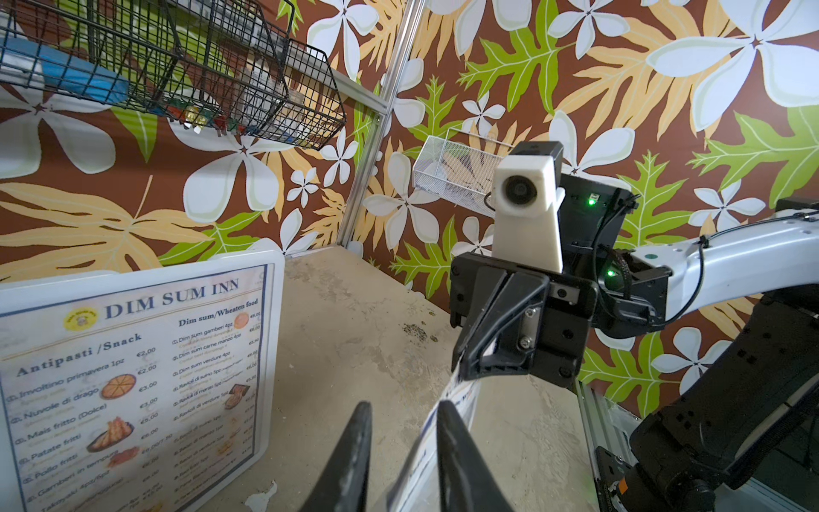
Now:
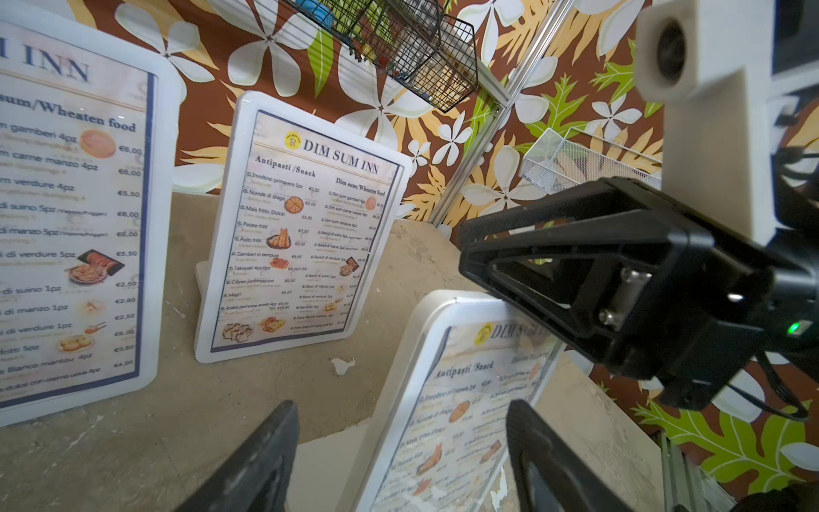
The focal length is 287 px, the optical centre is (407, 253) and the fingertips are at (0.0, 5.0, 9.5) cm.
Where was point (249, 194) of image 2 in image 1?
[26, 419]
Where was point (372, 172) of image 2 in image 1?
[230, 290]
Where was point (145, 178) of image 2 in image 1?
out of view
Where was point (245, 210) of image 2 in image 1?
[28, 441]
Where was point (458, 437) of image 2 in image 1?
out of view
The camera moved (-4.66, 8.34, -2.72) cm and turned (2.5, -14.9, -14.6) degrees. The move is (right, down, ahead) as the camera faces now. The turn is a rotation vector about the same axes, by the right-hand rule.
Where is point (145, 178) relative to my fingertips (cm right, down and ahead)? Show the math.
In image 1: out of view, so can't triangulate
Depth ≈ 17.6 cm
Right of the camera ≈ -16.2 cm
Down from the camera ≈ -4.3 cm
Offset = (right, down, depth) − fingertips = (-16.2, -4.3, 17.6) − (0.0, 5.0, 9.5) = (-16.2, -9.3, 8.1) cm
Between the fingers? no
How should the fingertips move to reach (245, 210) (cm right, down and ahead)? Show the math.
In image 1: (28, 441)
Lens distortion: small, but non-square pixels can throw off triangulation
Depth ≈ 22.2 cm
Right of the camera ≈ -12.6 cm
Down from the camera ≈ -3.1 cm
Offset = (right, down, depth) − fingertips = (-12.6, -3.1, 22.2) − (0.0, 5.0, 9.5) = (-12.6, -8.1, 12.7) cm
Between the fingers? no
